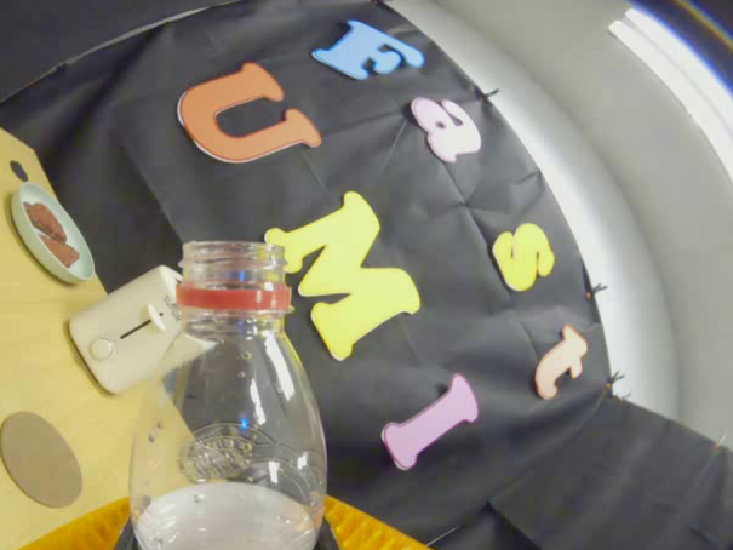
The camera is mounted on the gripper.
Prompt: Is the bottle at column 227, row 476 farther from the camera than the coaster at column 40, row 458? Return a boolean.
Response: false

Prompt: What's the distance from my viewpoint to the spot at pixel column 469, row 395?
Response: 1.029 metres

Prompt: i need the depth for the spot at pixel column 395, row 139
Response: 1.046 metres

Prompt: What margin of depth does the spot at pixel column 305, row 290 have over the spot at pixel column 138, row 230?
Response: 0.140 metres

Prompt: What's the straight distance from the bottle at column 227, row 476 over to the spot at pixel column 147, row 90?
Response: 1.027 metres

